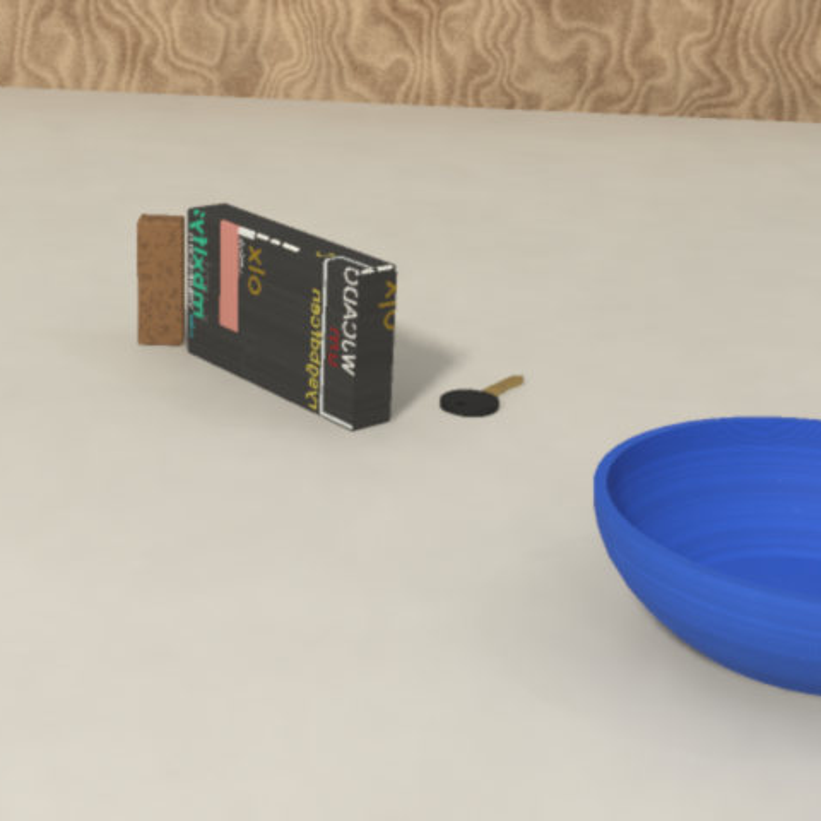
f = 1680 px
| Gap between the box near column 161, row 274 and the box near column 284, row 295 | 0.8 centimetres |
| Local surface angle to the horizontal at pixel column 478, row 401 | 1° |
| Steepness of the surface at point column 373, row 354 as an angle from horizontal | 90° |
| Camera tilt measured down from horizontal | 20° |
